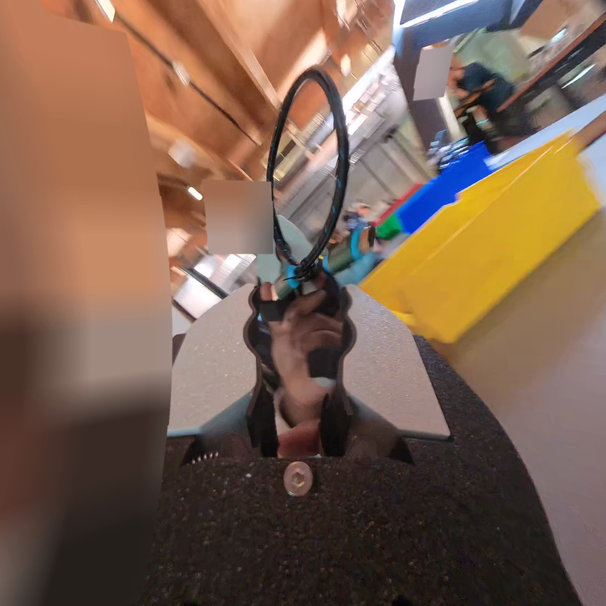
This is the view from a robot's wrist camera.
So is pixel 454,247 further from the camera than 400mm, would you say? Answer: No
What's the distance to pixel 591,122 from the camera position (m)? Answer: 0.489m
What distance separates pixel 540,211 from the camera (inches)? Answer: 12.0in
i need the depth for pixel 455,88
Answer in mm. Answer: 3598mm
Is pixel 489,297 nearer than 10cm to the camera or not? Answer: No
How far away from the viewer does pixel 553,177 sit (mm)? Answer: 300mm
